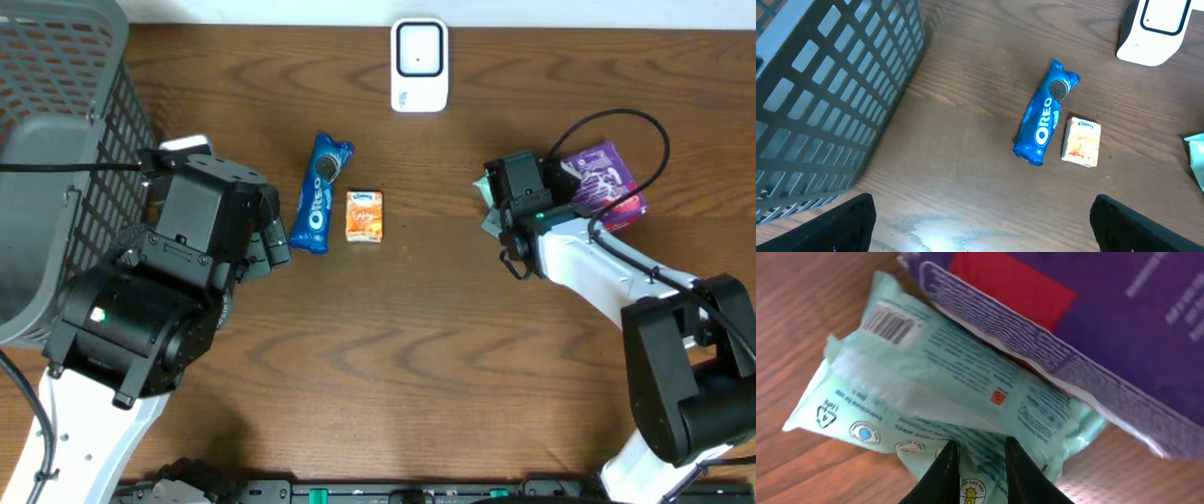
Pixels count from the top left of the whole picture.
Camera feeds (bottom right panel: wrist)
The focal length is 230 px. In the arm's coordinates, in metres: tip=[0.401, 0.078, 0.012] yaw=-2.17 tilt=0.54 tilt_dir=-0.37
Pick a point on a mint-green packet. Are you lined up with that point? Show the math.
Mint-green packet: pixel (945, 385)
Going straight down, the gripper lands at: (978, 458)
Offset right in the picture ≈ -0.014 m
Offset up in the picture ≈ 0.031 m
Picture right, in the arm's axes = (cos(yaw), sin(yaw)) = (cos(-2.17), sin(-2.17)) = (-0.564, -0.826)
Picture up, in the arm's axes = (-sin(yaw), cos(yaw)) = (0.826, -0.564)
Move = offset right * picture right + offset up * picture up = -0.014 * (-0.564, -0.826) + 0.031 * (0.826, -0.564) = (0.034, -0.006) m
Goal = tip + move = (0.401, 0.078) + (0.034, -0.006) = (0.435, 0.072) m
Length of the move = sqrt(0.034^2 + (-0.006)^2) = 0.035 m
Lined up (within 0.02 m)? 0.035 >= 0.02, so no
